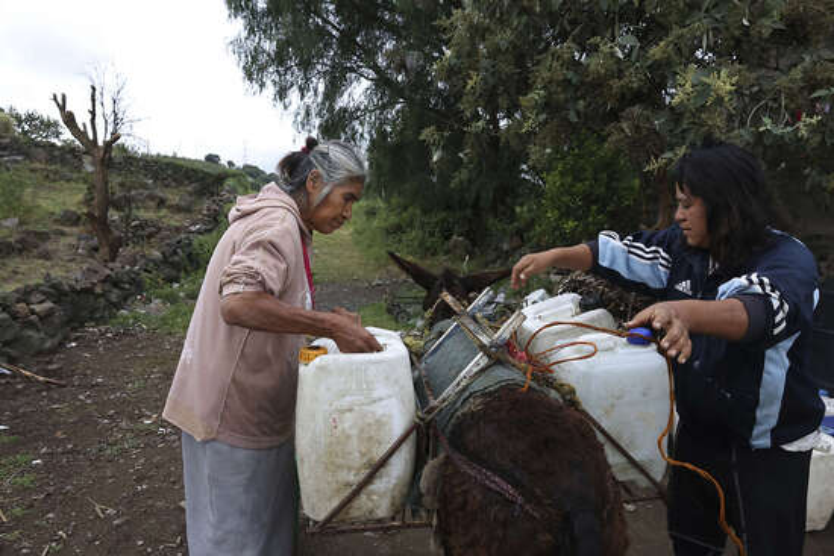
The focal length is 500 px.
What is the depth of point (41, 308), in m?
5.693
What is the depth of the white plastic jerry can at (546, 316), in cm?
201.2
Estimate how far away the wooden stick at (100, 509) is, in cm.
328.5
